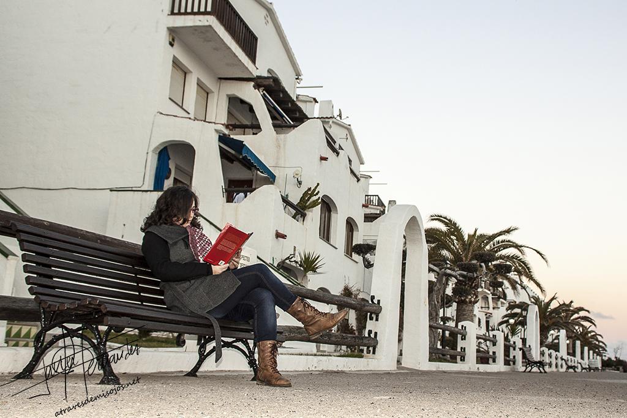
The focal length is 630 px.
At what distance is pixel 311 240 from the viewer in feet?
69.0

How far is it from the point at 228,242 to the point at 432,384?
9.42 ft

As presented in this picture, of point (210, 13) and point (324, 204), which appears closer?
point (210, 13)

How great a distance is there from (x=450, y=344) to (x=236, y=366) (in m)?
25.1

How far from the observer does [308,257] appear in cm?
1894

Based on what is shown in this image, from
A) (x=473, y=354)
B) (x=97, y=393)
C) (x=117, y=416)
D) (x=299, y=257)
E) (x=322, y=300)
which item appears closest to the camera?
(x=117, y=416)

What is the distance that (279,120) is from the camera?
22.3 m

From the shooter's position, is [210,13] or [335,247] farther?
[335,247]

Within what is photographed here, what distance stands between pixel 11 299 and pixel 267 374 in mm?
1841

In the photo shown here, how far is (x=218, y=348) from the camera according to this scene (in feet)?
14.0

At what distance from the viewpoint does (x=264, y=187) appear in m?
17.2

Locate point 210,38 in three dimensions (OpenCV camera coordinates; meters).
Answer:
(-2.83, -4.71, 17.27)

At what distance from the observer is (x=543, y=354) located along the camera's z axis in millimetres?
27203

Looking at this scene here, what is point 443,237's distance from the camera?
2352 centimetres

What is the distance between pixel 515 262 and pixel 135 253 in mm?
20355

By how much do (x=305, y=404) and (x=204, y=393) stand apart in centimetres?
68

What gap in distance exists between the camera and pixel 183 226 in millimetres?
4695

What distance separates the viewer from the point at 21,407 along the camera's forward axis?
3004 millimetres

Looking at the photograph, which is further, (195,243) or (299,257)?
(299,257)

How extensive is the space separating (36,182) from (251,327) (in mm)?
13248

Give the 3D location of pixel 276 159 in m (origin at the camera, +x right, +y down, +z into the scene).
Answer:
(-1.21, -1.62, 20.45)

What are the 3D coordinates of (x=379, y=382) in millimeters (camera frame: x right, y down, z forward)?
(635, 1676, 6039)

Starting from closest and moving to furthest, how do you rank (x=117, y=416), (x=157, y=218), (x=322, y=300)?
(x=117, y=416), (x=157, y=218), (x=322, y=300)
